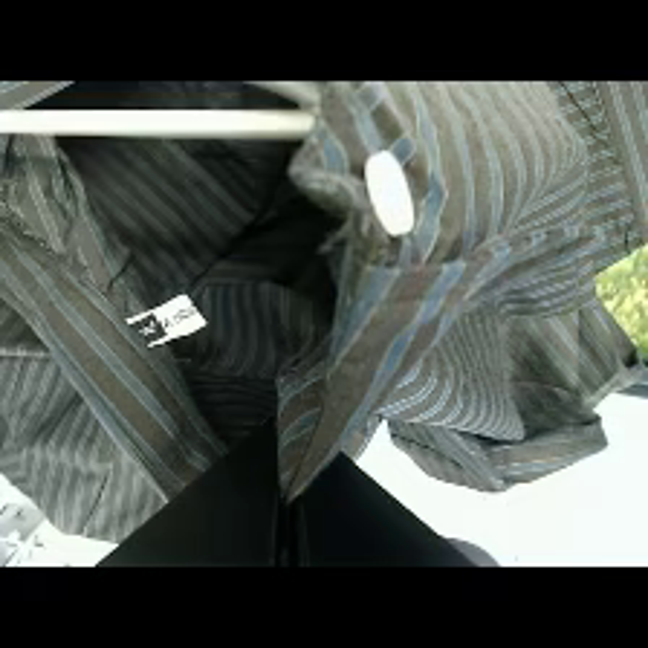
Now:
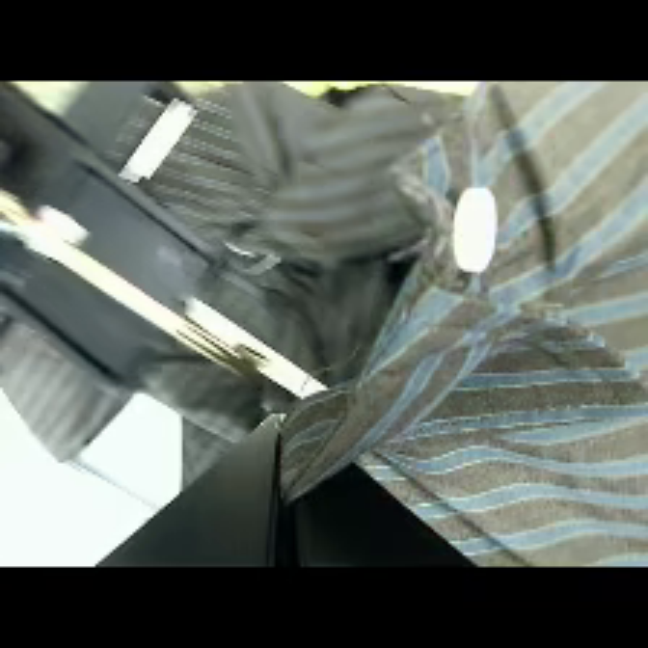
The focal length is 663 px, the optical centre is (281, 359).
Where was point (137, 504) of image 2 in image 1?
out of view
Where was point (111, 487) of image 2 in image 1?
out of view
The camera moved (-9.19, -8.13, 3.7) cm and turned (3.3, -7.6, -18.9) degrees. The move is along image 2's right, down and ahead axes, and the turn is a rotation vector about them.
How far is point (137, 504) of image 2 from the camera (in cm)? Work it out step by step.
In image 1: out of view, so can't triangulate
Depth by eye ≈ 52.5 cm
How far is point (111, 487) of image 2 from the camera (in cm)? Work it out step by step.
In image 1: out of view, so can't triangulate
Depth by eye ≈ 52.9 cm
